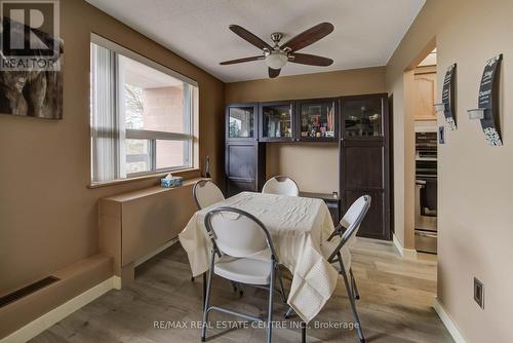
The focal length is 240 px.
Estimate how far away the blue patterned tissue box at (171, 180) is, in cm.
283.8
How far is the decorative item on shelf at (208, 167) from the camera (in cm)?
381.1
